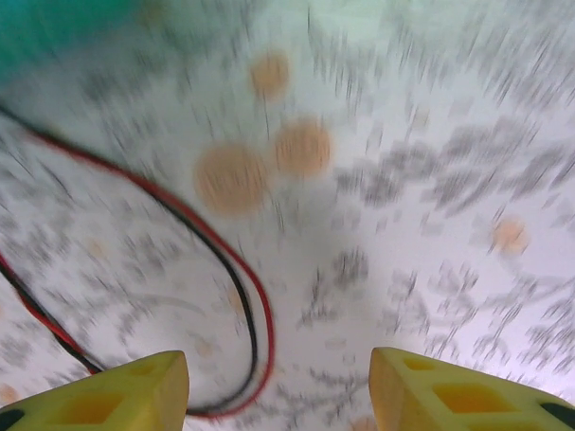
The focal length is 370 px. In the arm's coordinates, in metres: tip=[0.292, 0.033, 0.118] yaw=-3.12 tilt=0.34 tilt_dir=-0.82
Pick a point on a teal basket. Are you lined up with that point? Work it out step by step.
Teal basket: at (13, 33)
Spot straight below the gripper: (321, 258)
Gap right in the image ≈ -0.165 m
Gap up in the image ≈ 0.121 m
Image right, in the arm's axes = (cos(yaw), sin(yaw)) = (cos(-3.12), sin(-3.12)) = (-1.000, -0.022)
Image up, in the arm's axes = (-sin(yaw), cos(yaw)) = (0.022, -1.000)
Move = gap right · image right + gap up · image up = -0.165 · (-1.000, -0.022) + 0.121 · (0.022, -1.000) = (0.168, -0.117) m
Target = tip + move = (0.292, 0.033) + (0.168, -0.117) = (0.460, -0.084) m
Distance to move = √(0.168² + (-0.117)²) = 0.205 m
Lined up (within 0.02 m)? 0.205 ≥ 0.02, so no
